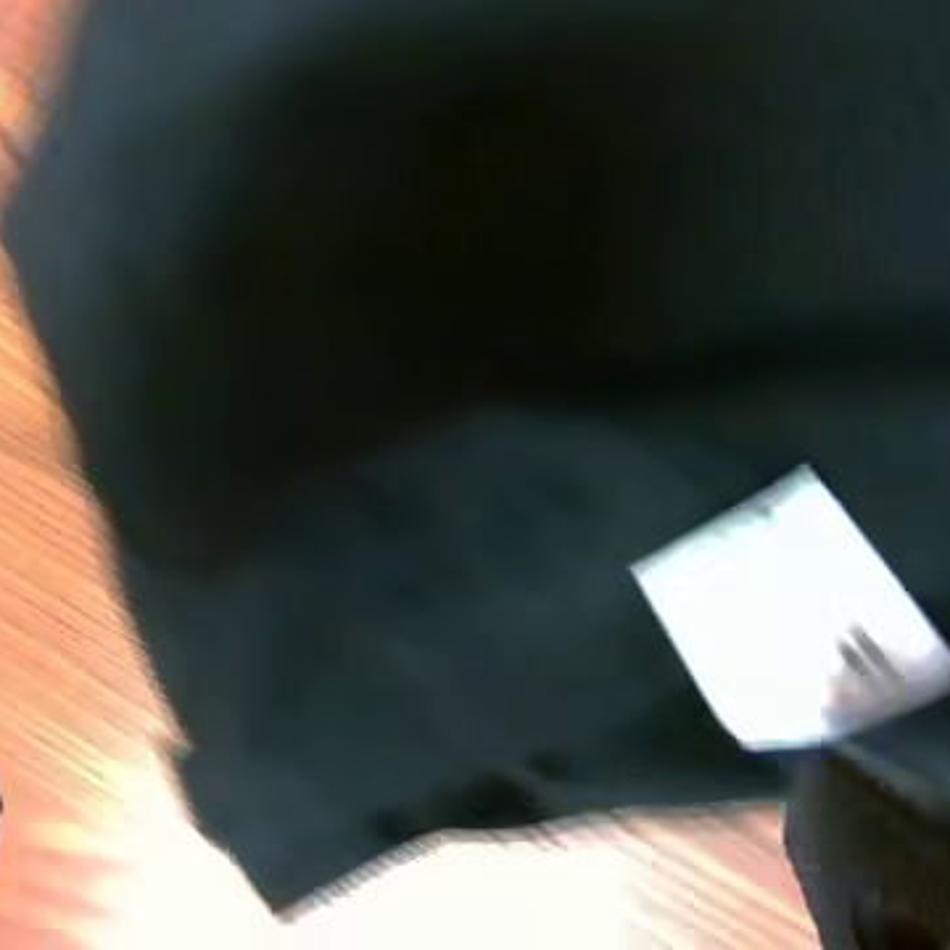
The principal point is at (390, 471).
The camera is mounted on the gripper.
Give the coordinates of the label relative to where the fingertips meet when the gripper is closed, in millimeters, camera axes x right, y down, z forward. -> (76, -3, 59)
